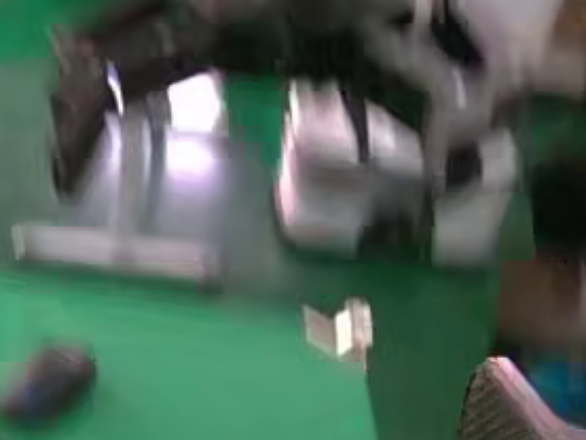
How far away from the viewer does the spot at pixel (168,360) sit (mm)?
~690 mm
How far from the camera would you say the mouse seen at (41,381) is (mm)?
~616 mm
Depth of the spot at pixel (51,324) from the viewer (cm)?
~70.4 cm
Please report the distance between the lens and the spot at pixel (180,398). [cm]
~65.7 cm
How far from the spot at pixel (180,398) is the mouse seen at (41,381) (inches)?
~4.1 in
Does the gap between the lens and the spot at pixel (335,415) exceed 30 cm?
Yep
